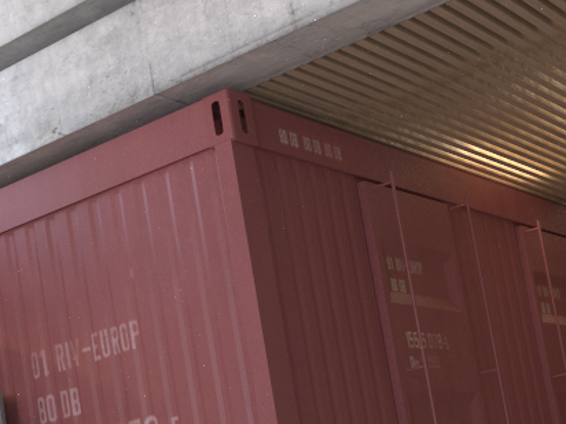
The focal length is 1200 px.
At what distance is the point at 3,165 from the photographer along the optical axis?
5872 millimetres

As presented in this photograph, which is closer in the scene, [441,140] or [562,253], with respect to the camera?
[441,140]

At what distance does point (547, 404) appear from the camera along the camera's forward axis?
731 centimetres

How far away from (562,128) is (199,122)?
2.44 metres

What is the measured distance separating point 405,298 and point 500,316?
3.90 ft

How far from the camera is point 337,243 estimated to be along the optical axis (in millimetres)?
5746

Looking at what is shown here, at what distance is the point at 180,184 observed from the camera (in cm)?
536

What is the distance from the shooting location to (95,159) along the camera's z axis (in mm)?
5641

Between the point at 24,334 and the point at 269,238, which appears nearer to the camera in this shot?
the point at 269,238

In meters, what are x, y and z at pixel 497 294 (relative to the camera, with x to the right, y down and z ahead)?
(1.27, 0.49, 7.12)

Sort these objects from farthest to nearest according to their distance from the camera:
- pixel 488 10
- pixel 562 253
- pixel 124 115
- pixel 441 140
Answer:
pixel 562 253, pixel 441 140, pixel 124 115, pixel 488 10

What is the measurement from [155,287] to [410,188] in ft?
5.62

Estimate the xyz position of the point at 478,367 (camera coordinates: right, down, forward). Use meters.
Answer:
(1.09, 0.86, 6.64)

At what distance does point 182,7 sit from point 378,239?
4.94 feet

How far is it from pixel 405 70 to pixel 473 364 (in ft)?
5.77

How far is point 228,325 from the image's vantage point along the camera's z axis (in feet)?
16.8

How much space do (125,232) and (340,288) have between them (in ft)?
3.36

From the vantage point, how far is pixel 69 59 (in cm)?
567

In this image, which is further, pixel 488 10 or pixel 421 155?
pixel 421 155

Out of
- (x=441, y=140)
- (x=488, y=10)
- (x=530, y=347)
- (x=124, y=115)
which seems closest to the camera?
(x=488, y=10)

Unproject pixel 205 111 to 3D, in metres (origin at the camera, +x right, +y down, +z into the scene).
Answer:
(-0.33, -0.42, 5.29)

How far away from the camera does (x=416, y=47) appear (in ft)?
17.8

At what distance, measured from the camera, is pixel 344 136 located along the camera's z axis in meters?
6.03
